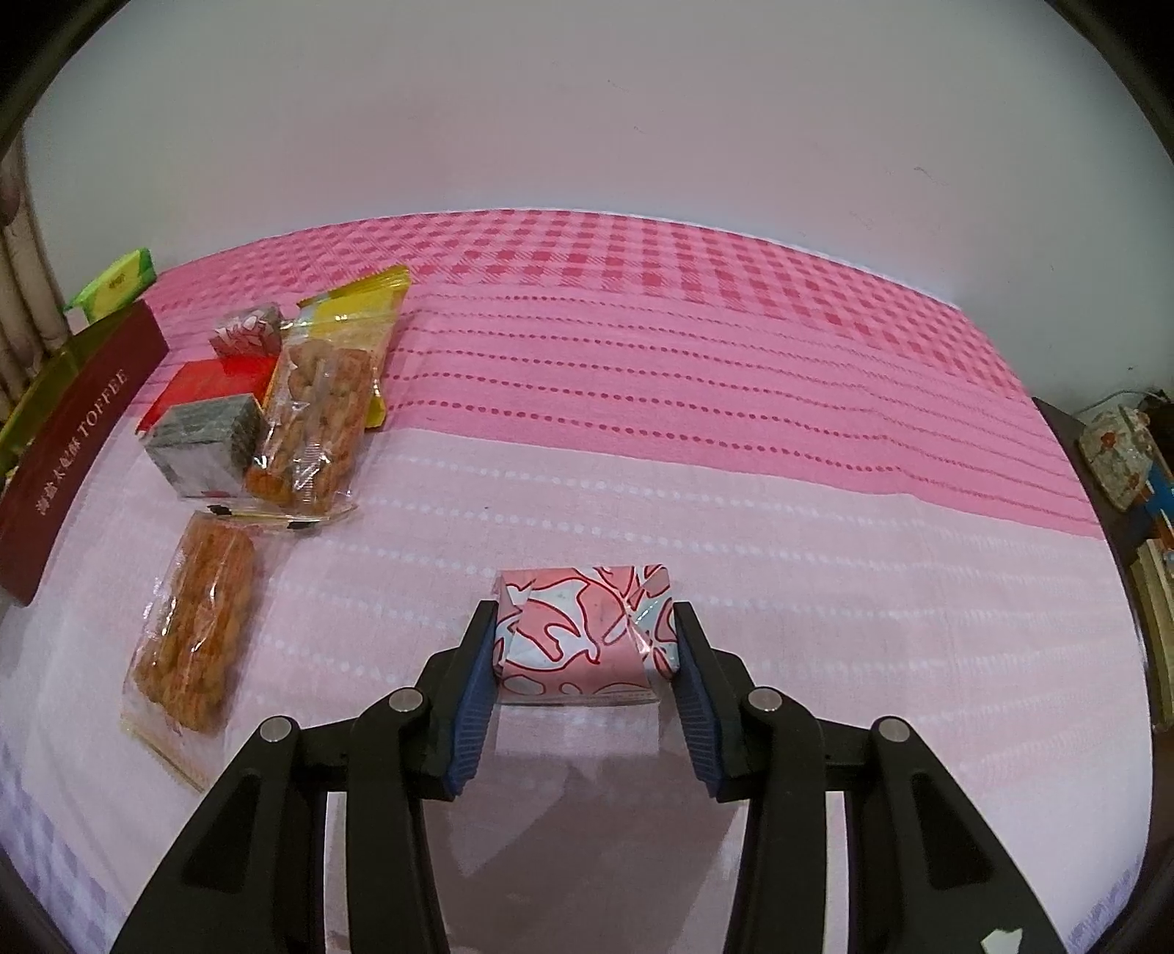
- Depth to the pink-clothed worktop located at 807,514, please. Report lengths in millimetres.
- Roughly 155 mm
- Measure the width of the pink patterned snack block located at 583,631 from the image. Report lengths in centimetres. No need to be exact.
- Roughly 4 cm
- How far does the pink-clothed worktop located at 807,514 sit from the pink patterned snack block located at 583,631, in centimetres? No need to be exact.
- Roughly 10 cm
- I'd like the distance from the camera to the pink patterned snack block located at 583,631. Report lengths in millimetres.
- Roughly 102 mm
